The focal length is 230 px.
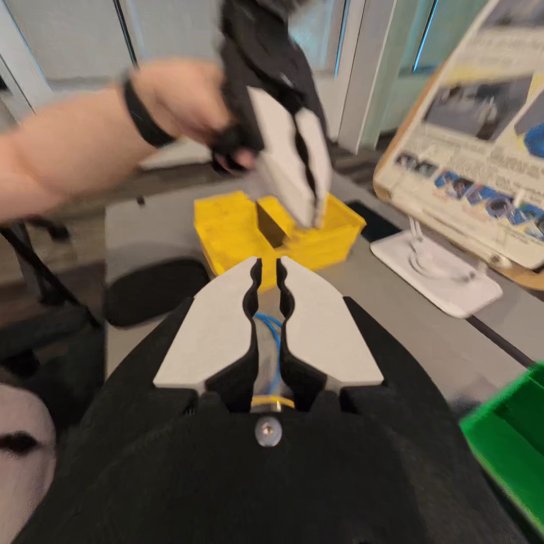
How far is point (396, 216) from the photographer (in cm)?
65.2

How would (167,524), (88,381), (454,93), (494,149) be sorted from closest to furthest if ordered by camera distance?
(167,524), (494,149), (454,93), (88,381)

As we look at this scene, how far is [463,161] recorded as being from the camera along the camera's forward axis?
13.93 inches

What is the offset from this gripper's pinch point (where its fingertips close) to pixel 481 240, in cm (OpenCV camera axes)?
(30.7, -3.9, 18.8)

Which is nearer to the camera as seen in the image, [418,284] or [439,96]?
[439,96]

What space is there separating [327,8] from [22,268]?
3590 mm

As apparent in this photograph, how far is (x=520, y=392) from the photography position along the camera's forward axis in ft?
0.906

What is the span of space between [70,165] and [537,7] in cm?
60.0

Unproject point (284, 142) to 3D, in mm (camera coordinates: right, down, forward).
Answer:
(9, -87, 154)

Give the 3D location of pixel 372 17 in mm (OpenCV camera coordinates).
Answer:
(1082, -2751, 2467)

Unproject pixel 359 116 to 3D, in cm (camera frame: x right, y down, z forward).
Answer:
(115.0, -205.1, 300.2)

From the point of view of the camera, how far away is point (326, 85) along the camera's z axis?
286.0 centimetres

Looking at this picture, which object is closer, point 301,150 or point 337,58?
point 301,150

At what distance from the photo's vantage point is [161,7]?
1917 millimetres

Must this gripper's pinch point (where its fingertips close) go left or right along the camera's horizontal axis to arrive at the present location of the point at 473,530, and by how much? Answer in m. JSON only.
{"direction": "right", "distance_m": 0.035}

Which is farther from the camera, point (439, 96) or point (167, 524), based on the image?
point (439, 96)

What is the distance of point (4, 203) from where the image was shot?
268 mm

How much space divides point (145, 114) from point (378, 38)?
3.544 meters

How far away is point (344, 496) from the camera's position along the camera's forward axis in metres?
0.041

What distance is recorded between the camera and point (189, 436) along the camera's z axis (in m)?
0.049

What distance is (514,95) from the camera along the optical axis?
0.305 metres

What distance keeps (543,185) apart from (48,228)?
7.772 feet

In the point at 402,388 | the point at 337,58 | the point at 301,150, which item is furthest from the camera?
the point at 337,58

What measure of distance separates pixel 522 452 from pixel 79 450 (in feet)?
1.480

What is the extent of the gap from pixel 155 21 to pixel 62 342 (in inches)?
103.37

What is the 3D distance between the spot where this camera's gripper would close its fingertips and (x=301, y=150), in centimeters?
9.6

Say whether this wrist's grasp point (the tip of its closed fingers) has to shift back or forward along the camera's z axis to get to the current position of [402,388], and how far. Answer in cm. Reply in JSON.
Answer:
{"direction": "back", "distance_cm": 8.3}
